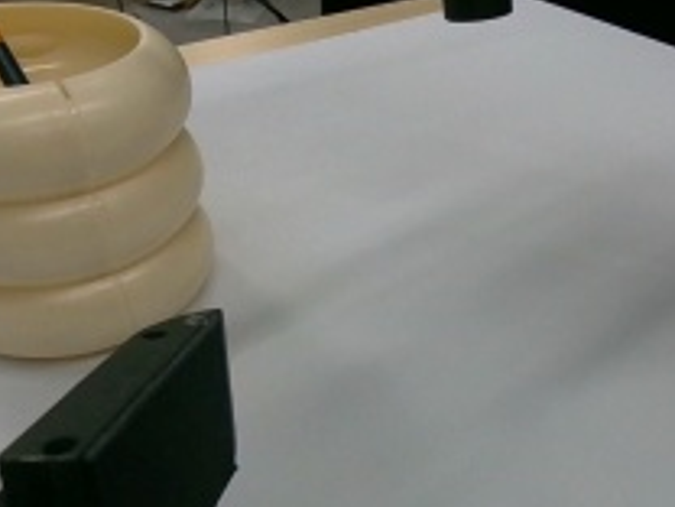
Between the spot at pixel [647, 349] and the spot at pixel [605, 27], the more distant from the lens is the spot at pixel [605, 27].
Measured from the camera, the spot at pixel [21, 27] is 28.1 cm away.
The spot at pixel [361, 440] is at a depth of 23.3 cm.
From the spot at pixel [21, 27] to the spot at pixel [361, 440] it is 19.5 cm.
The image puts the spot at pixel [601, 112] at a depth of 45.3 cm.
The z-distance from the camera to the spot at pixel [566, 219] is 34.4 cm.
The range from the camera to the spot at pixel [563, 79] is 49.7 cm.
